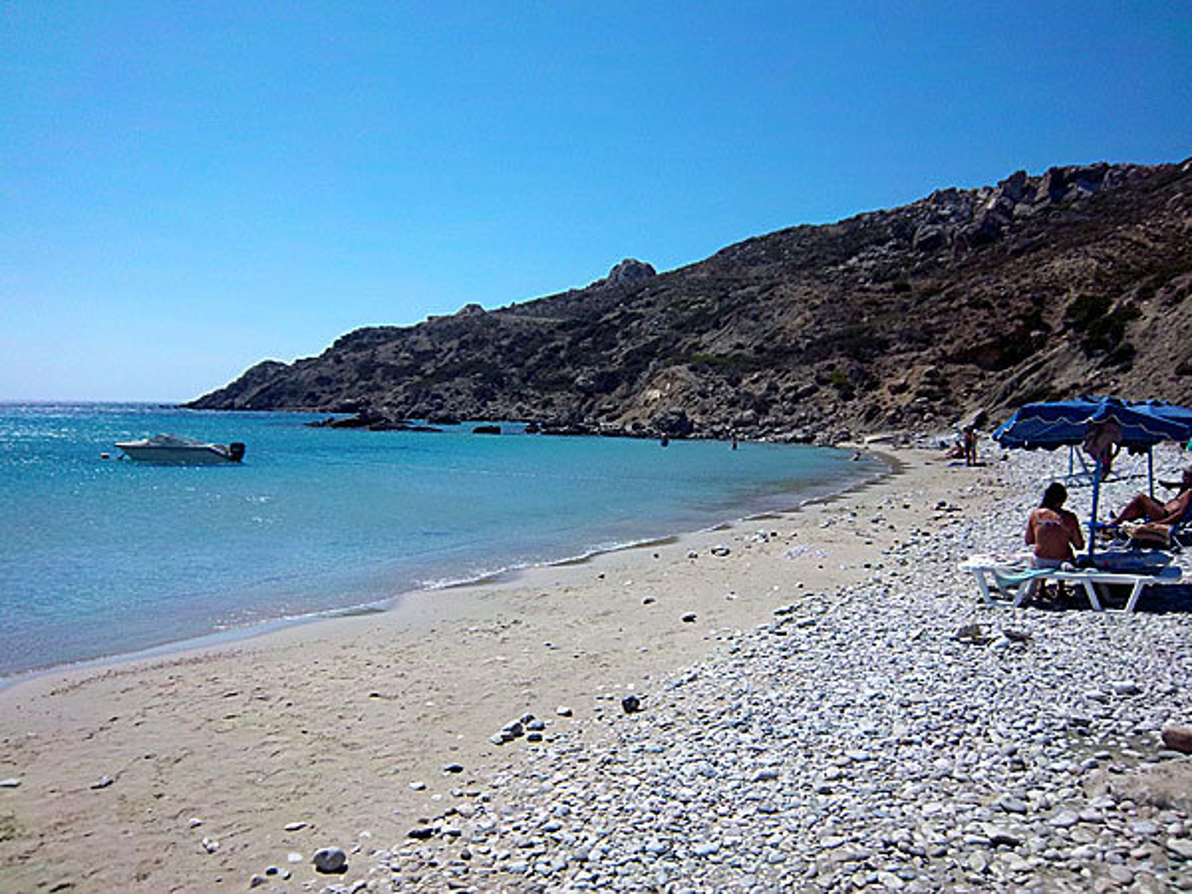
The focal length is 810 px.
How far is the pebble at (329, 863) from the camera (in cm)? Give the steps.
Edge pixels: (311, 861), (347, 861)
True size ≈ 22.2 cm
Size in the image = 347 - 311 = 36 px
Depth = focal length · true size / size in the image = 810 · 22.2 / 36 = 499.5 cm
